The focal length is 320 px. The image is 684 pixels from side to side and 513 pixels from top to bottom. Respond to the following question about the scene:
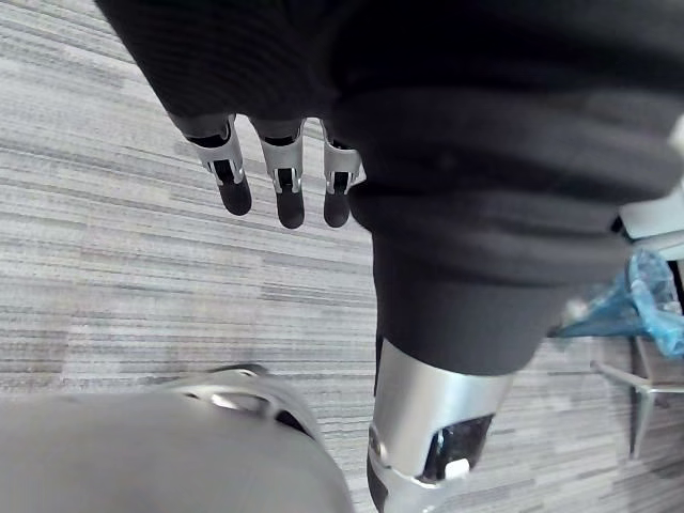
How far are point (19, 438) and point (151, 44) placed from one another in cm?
17.1

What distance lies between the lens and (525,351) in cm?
7.3

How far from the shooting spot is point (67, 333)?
0.462 meters

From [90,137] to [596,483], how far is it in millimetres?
1466

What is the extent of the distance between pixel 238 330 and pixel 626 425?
4.211ft

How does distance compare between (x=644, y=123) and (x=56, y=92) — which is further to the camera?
(x=56, y=92)

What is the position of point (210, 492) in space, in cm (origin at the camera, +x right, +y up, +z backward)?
(-6.1, -9.7, -13.9)

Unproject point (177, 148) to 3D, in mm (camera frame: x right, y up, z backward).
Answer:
(-307, 209, -574)

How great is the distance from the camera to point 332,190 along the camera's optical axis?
0.519ft

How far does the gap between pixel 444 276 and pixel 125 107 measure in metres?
0.685

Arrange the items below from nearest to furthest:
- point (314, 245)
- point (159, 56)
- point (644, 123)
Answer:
point (644, 123), point (159, 56), point (314, 245)

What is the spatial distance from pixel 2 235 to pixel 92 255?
0.360 ft

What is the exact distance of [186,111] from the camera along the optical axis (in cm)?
8.4

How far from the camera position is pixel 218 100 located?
0.247ft

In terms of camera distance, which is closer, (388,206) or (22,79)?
(388,206)

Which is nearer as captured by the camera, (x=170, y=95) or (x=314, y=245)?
(x=170, y=95)

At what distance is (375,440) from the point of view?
96mm

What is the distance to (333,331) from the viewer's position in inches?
25.35

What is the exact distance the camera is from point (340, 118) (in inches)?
2.31

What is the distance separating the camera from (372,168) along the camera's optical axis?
0.061 meters

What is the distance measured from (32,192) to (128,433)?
51.7cm

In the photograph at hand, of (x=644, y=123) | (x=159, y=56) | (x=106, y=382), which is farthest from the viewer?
(x=106, y=382)

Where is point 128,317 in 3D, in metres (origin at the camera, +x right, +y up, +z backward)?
(-0.341, -0.080, -0.497)
